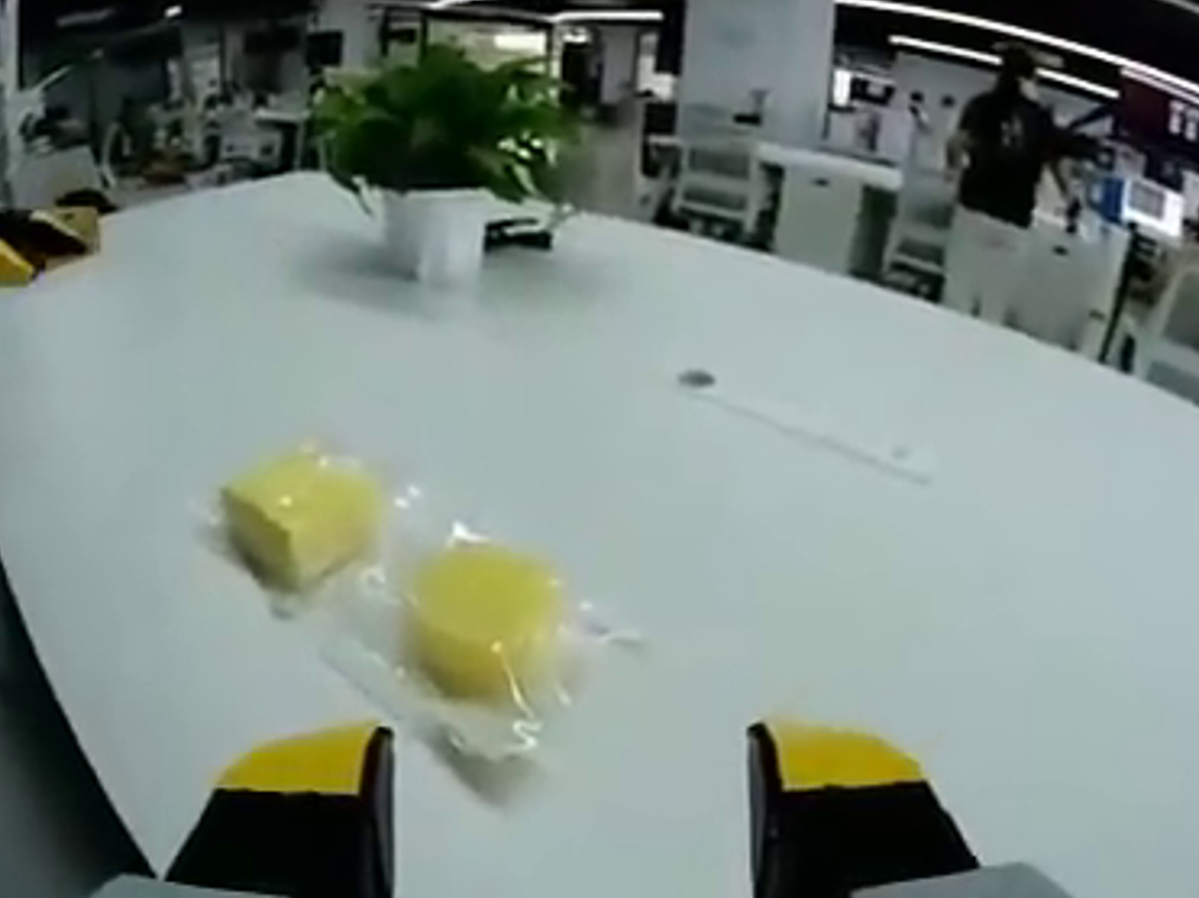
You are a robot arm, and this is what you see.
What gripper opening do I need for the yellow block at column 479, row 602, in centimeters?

7 centimeters

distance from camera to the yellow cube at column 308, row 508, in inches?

15 inches

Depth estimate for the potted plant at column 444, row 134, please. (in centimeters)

78 centimeters

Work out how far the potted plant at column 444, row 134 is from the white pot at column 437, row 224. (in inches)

5 inches

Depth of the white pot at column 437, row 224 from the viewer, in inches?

34 inches

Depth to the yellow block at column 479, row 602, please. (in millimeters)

330 millimeters

